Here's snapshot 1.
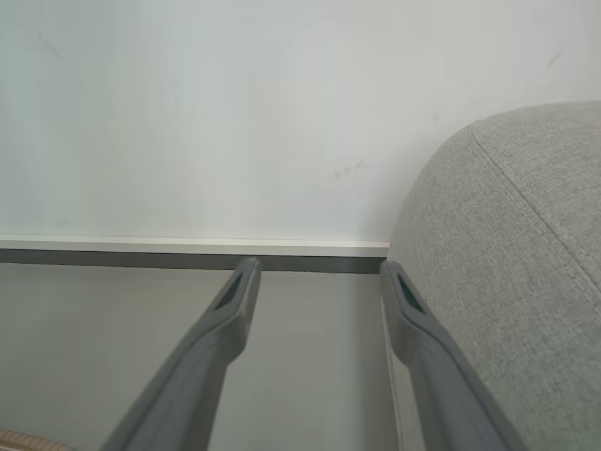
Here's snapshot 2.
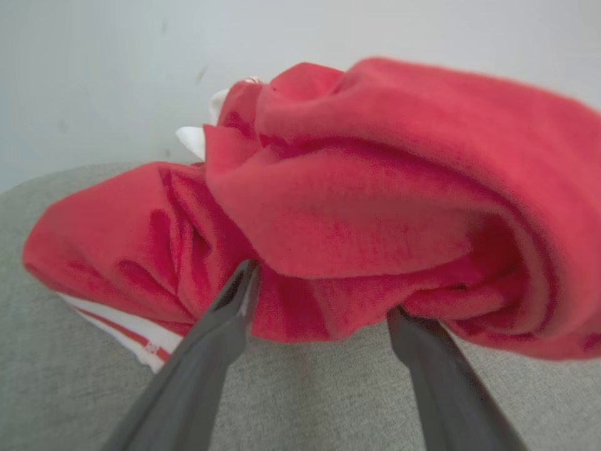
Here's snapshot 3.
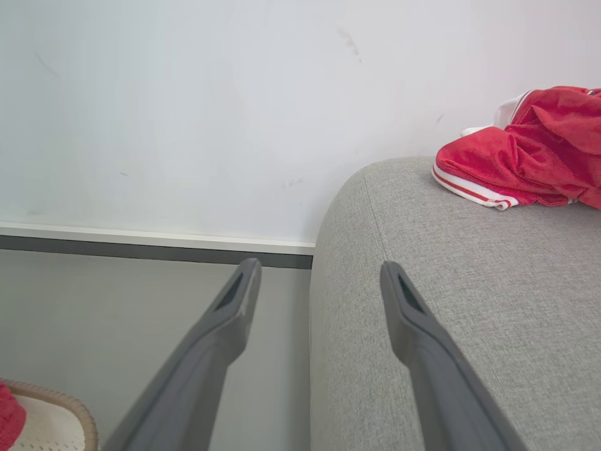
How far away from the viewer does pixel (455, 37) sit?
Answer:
41.2 cm
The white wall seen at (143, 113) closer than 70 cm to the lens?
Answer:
Yep
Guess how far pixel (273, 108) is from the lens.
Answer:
47.7 cm
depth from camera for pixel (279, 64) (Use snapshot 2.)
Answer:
30.5 cm
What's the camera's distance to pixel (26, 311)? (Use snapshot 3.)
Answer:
52.9 cm
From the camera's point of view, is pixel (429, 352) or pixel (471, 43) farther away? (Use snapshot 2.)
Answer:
Pixel (471, 43)
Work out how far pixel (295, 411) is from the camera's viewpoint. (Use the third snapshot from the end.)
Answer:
36.6 cm
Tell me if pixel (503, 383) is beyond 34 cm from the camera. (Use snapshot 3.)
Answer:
Nope
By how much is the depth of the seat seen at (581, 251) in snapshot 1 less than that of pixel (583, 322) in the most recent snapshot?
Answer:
4.2 cm
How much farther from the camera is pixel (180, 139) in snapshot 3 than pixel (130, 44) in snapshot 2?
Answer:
24.9 cm
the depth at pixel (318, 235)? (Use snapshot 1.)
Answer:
51.5 cm
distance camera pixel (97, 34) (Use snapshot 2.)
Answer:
25.2 cm
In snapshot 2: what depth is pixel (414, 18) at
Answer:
30.1 cm
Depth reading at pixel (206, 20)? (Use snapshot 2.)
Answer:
26.4 cm
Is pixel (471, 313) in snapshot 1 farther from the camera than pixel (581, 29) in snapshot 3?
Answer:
Nope
